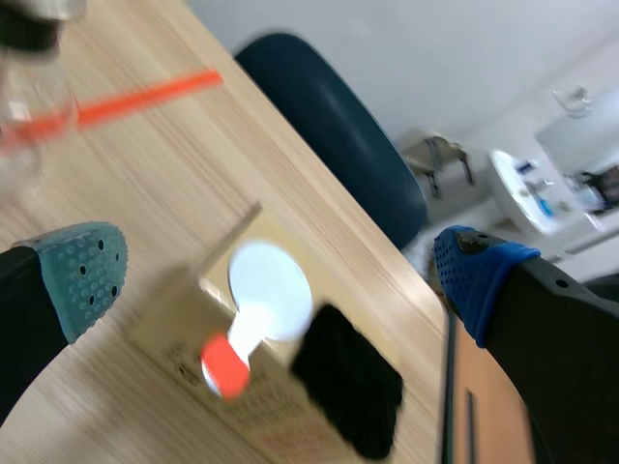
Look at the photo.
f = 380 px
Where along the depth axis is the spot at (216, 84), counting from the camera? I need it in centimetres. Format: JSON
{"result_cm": 50.7}
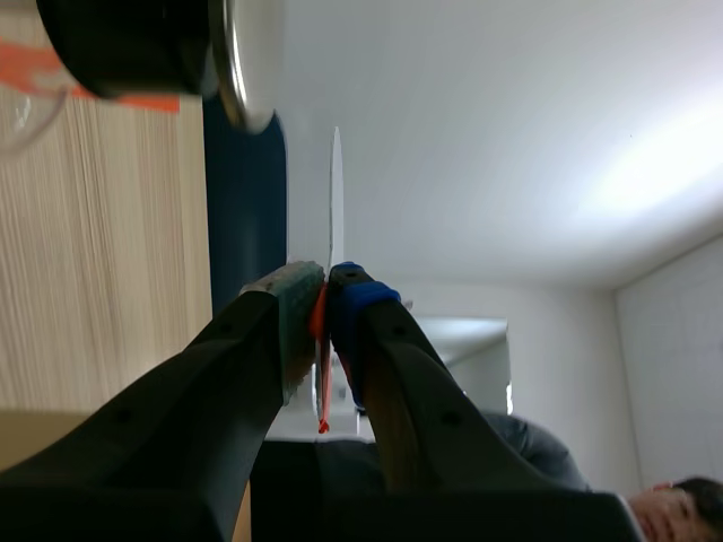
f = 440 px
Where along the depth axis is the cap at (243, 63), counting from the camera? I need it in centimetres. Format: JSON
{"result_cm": 8.7}
